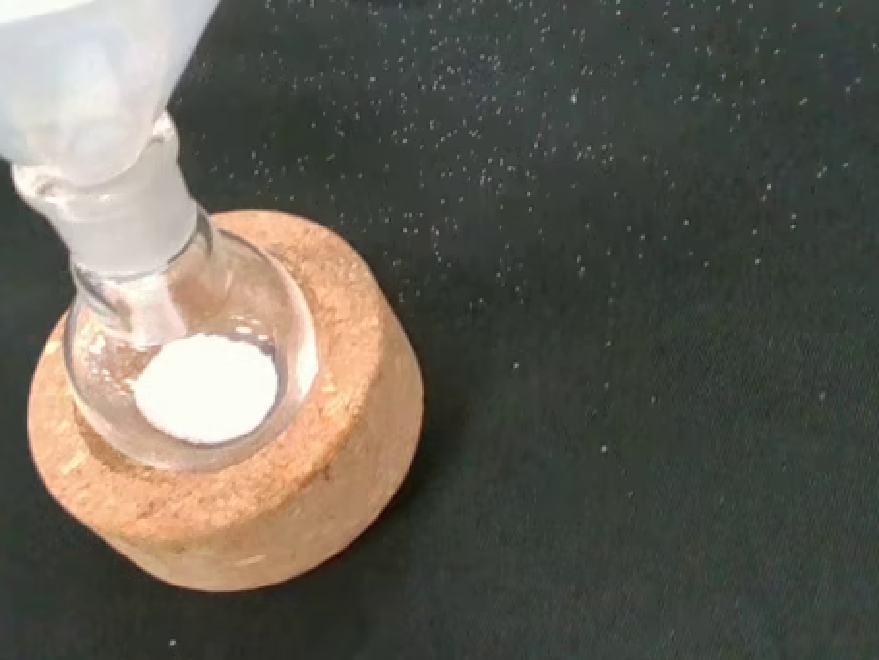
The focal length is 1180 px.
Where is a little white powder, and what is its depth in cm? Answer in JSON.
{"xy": [206, 388], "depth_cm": 22.5}
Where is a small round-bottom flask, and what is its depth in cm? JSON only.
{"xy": [177, 318], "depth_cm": 21.5}
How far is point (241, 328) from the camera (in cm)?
22.4
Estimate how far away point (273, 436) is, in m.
0.225
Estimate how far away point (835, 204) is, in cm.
25.3
